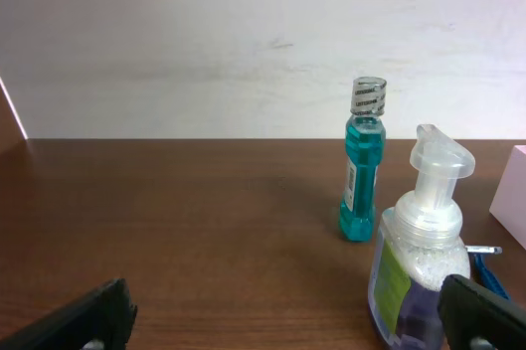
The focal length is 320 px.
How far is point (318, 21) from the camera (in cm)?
52.3
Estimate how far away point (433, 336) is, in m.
0.210
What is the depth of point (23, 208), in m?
0.430
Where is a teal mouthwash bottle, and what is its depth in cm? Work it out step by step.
Pixel: (364, 127)
Opposite edges: (357, 241), (369, 76)
Size in the image = √((369 - 357)² + (241 - 76)²) = 165 px
Real size ≈ 17.7 cm
Distance = focal length · real size / size in the image = 320 · 17.7 / 165 = 34.3 cm
